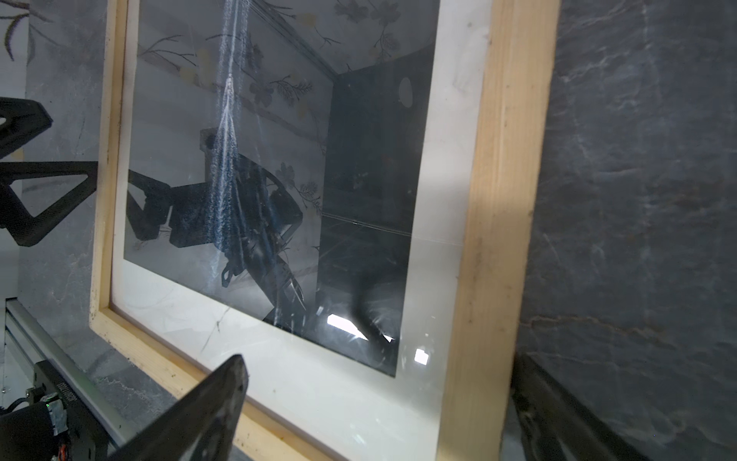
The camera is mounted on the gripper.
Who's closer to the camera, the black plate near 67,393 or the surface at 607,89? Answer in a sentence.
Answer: The surface at 607,89 is nearer the lens.
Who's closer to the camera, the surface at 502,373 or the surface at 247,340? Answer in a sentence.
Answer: The surface at 502,373 is nearer the lens.
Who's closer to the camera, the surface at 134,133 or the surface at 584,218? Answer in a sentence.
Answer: The surface at 584,218 is nearer the lens.
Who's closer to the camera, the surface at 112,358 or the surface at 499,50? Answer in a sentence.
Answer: The surface at 499,50 is nearer the lens.
